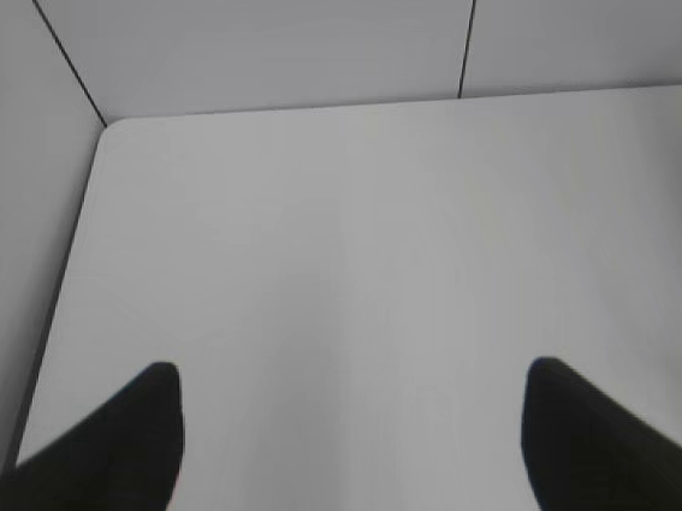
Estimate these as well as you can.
Estimate the true distance between point (470,179) and point (638,385). (in centimeters) Roughly is fine. Digits only. Answer: 24
closer one? point (260,180) / point (479,369) Answer: point (479,369)
Which would the camera see as farther away: point (638,385) or point (233,144)? Answer: point (233,144)
Which object has the greater depth, point (17,153) or point (76,171)? Answer: point (76,171)
distance point (233,144) and point (17,153)
(in centimeters) Roughly is fine. Digits only. Answer: 21
